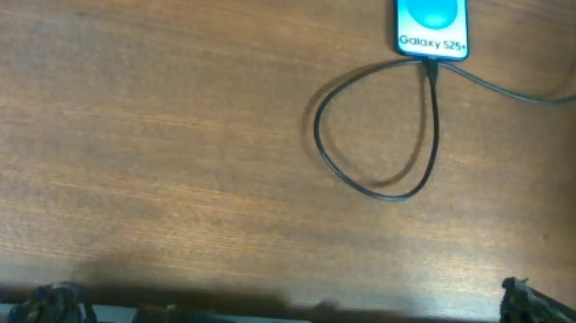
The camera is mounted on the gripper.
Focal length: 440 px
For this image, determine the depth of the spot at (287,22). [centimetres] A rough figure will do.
41 centimetres.
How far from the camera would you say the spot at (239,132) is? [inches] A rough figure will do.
15 inches.
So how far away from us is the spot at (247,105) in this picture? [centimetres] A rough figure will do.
39 centimetres.
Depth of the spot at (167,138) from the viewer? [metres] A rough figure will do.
0.37 metres.
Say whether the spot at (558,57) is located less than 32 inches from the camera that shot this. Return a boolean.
True
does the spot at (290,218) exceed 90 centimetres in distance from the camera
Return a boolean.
False
